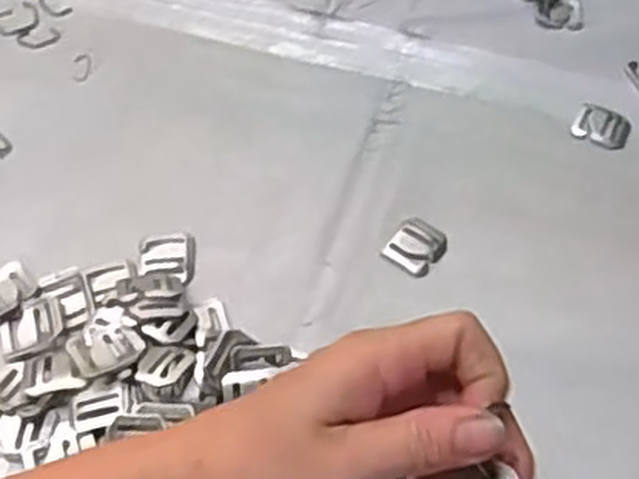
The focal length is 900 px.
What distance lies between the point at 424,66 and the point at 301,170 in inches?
5.10

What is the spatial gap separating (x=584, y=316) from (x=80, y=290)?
28.0cm

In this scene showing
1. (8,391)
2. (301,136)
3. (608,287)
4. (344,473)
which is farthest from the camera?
(301,136)

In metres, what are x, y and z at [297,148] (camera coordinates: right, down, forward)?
(-0.013, -0.057, 0.561)

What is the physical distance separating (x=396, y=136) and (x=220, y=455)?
1.045ft

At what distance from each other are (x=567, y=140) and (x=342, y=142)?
0.15 meters

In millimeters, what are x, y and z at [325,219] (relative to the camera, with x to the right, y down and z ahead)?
(4, -12, 531)

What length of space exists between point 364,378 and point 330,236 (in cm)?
22.7

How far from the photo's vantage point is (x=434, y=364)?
312 mm

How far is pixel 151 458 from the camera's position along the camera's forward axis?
31.5 centimetres

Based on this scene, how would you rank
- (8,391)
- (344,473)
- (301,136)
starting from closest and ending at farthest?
(344,473) → (8,391) → (301,136)

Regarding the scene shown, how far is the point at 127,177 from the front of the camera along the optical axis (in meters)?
0.55

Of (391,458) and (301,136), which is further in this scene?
(301,136)

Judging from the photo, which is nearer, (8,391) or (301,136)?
(8,391)

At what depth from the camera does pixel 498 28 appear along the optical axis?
25.28 inches

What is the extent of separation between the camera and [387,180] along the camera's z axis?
21.76 inches

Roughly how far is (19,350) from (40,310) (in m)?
0.03

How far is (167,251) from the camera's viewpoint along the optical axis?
0.51 meters

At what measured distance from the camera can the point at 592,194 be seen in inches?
21.58

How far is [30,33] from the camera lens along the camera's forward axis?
0.63m

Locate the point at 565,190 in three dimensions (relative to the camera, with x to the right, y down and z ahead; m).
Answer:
(0.152, -0.030, 0.548)

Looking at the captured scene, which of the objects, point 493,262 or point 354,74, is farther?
point 354,74

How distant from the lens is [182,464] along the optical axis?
30.7 cm
